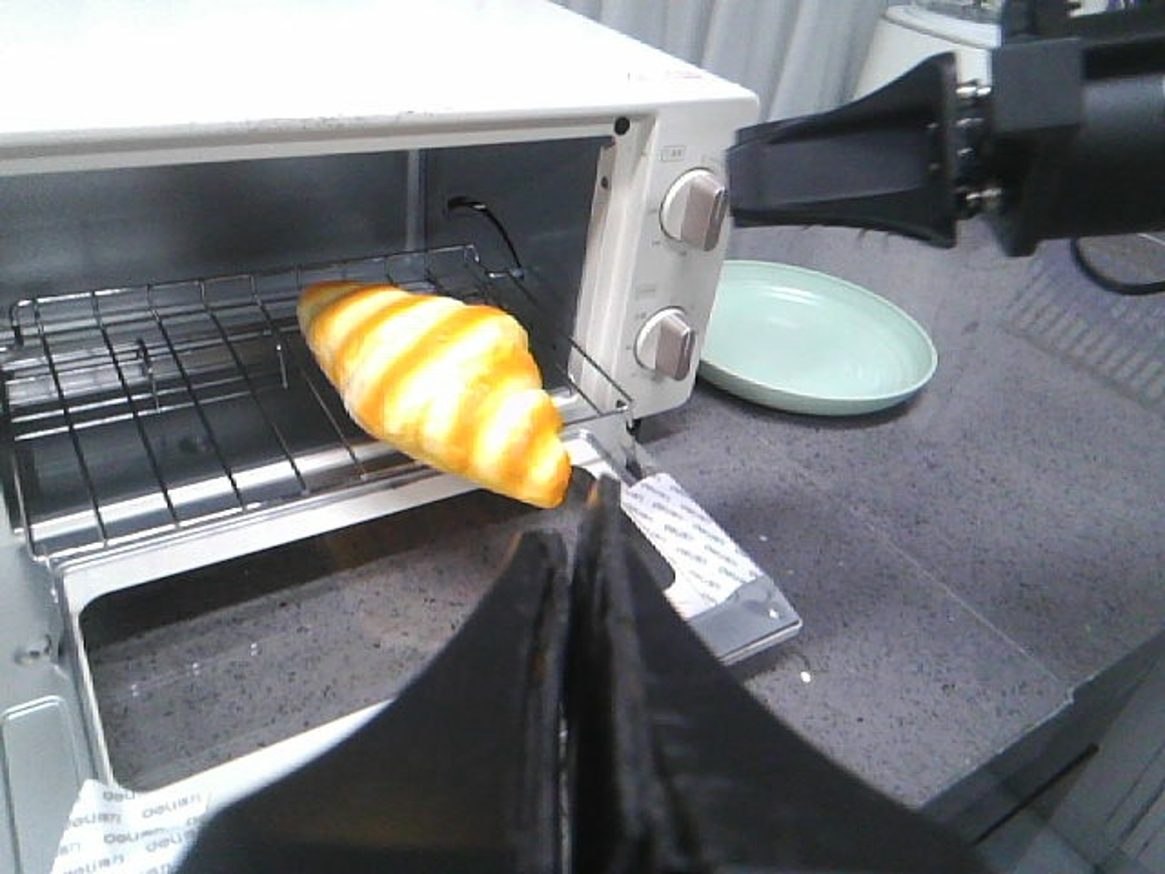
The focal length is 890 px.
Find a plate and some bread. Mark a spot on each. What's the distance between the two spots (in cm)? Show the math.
Plate: at (803, 341), depth ≈ 64.5 cm
Bread: at (434, 372), depth ≈ 34.6 cm
Difference in the image plane ≈ 21.9 cm
Depth difference = 64.5 - 34.6 = 29.9 cm
Straight-line distance = √(difference in the image plane² + depth difference²) = √(21.9² + 29.9²) = 37.1 cm
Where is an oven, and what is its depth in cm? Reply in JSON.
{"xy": [208, 159], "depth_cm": 30.4}
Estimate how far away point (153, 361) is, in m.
0.496
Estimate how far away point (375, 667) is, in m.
0.366
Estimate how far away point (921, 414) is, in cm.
59.0
